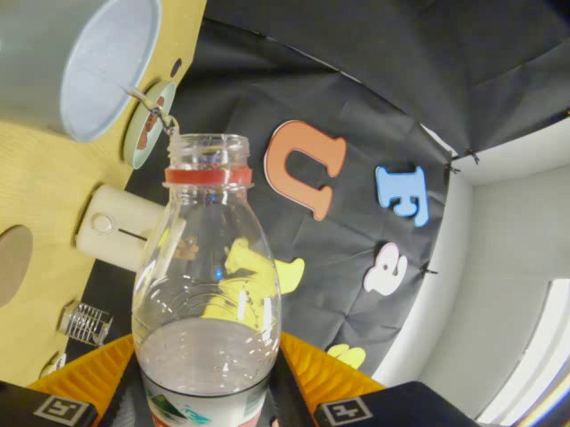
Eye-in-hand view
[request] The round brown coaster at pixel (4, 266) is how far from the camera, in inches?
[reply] Around 6.5 in
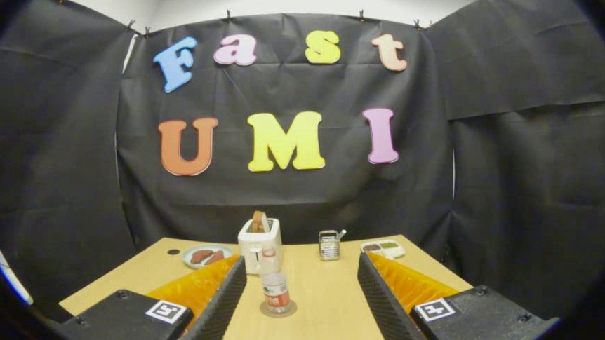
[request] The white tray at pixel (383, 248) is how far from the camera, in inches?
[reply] Around 30.9 in
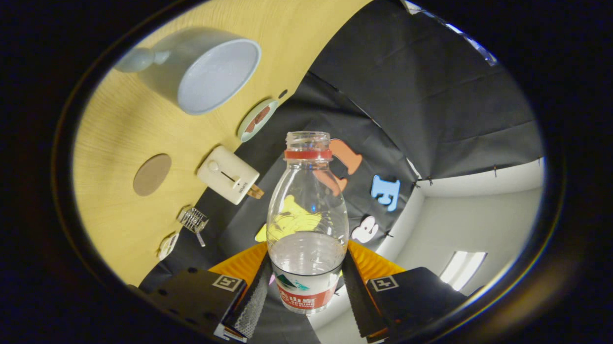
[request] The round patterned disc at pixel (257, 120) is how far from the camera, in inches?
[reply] Around 21.7 in
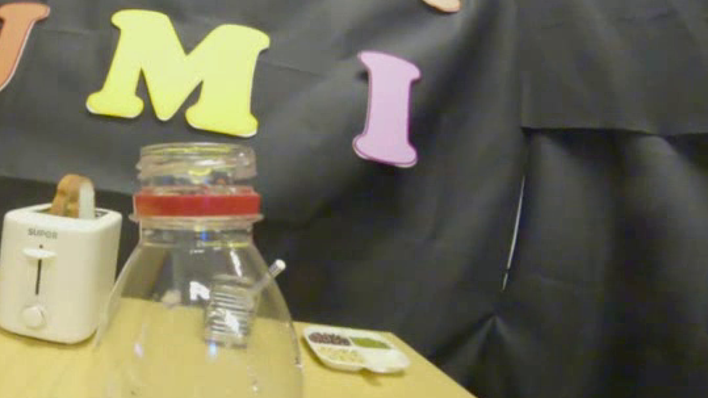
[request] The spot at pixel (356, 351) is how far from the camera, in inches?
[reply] Around 23.2 in
